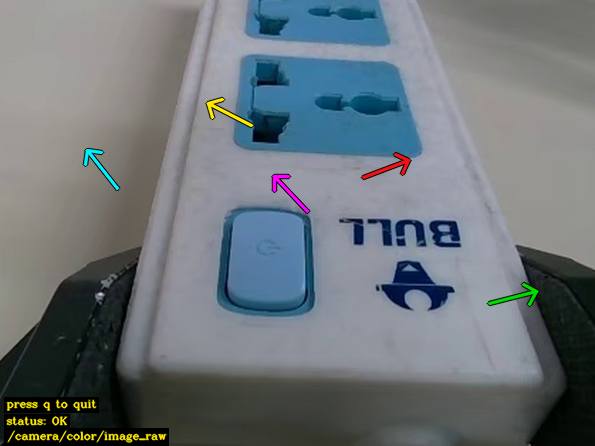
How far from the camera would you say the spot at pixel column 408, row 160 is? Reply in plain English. I'd estimate 96 mm.
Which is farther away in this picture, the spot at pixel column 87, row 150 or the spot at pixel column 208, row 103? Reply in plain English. My answer is the spot at pixel column 87, row 150.
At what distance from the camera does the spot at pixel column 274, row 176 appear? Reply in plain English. Maybe 90 mm.
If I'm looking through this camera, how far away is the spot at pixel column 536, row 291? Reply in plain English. Roughly 80 mm from the viewpoint.
